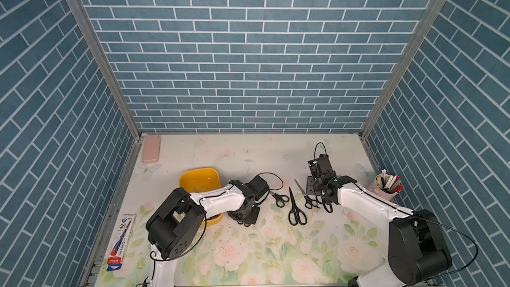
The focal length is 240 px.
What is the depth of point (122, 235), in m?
0.88
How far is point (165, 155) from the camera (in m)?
1.15
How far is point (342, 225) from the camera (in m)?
0.93
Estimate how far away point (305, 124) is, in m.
1.24
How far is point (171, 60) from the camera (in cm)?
96.3
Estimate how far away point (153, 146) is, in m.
1.15
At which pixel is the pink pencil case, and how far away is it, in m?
(151, 149), 1.136 m
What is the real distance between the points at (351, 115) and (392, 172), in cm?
33.0
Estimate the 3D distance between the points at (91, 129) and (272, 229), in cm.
78.5
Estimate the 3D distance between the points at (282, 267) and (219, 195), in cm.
41.5
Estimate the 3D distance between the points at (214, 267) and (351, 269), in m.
0.47
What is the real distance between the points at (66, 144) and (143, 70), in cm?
42.0
